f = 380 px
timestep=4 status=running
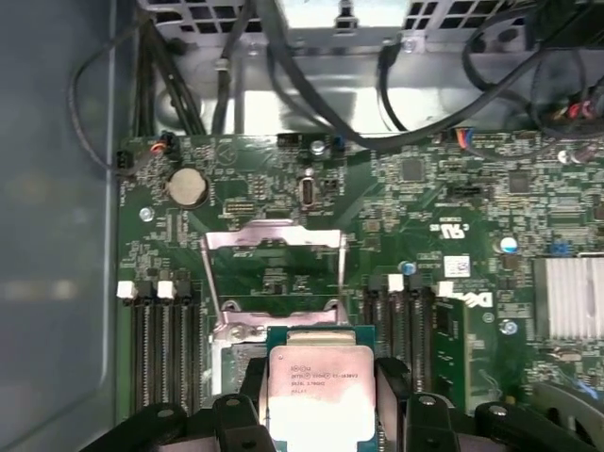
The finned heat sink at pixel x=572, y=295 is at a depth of 18.9 cm.
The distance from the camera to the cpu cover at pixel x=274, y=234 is 20.2 cm.
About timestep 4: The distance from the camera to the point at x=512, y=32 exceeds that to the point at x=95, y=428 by 3.2 cm.
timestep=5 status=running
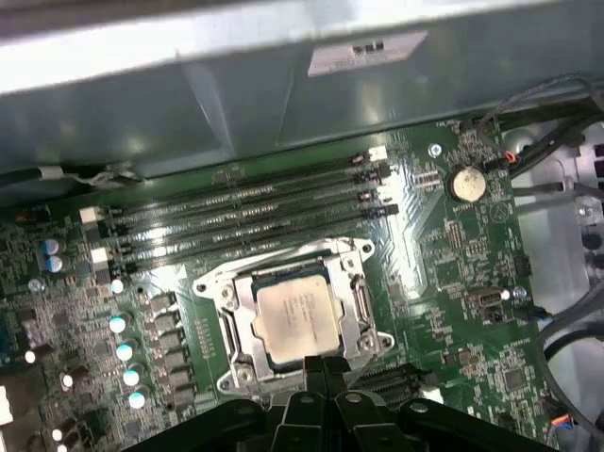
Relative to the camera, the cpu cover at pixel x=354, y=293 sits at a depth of 20.7 cm.
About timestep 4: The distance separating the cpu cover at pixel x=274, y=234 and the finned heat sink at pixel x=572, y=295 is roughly 15.7 cm.
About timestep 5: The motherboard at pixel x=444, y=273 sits 22.0 cm from the camera.
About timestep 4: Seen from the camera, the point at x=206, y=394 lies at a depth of 19.8 cm.
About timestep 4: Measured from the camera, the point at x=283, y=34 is 13.8 cm away.
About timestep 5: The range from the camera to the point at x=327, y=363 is 14.8 cm.
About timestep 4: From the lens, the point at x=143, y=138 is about 20.9 cm away.
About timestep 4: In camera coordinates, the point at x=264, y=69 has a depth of 22.5 cm.
